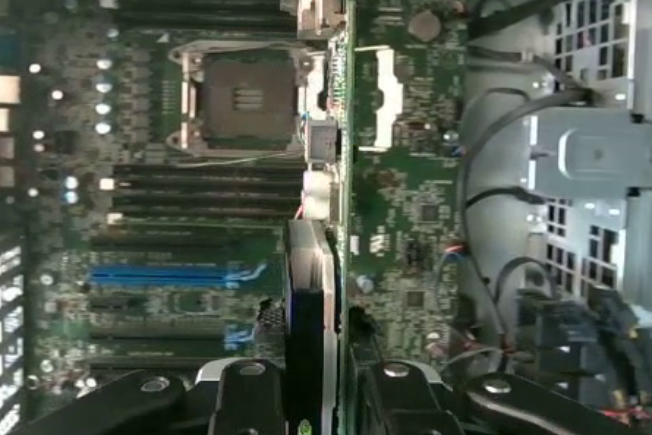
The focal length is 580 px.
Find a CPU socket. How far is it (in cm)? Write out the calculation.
Position in the image: (236, 94)
Edge pixels: (183, 98), (306, 100)
Span in the image = √((306 - 183)² + (100 - 98)²) = 123 px
Actual span ≈ 7.9 cm
Distance from the camera = focal length × actual span / span in the image = 580 × 7.9 / 123 = 37.3 cm
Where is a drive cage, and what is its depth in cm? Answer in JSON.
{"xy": [642, 176], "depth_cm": 30.5}
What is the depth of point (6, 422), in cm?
35.3
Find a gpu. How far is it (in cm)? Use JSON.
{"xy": [312, 366], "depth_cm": 13.1}
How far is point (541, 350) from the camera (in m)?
0.315
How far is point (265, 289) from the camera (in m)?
0.382
